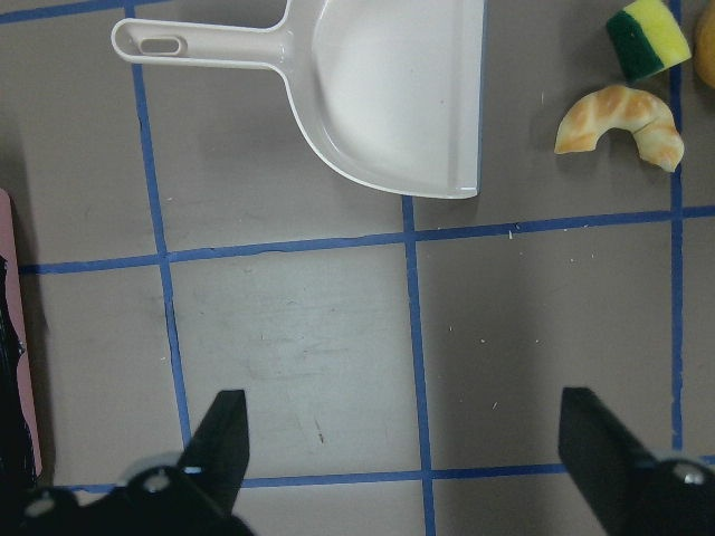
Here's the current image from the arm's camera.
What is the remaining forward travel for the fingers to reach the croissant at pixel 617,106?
306 millimetres
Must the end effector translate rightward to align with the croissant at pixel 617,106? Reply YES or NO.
YES
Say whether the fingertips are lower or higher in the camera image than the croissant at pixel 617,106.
lower
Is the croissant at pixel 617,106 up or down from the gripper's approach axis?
up
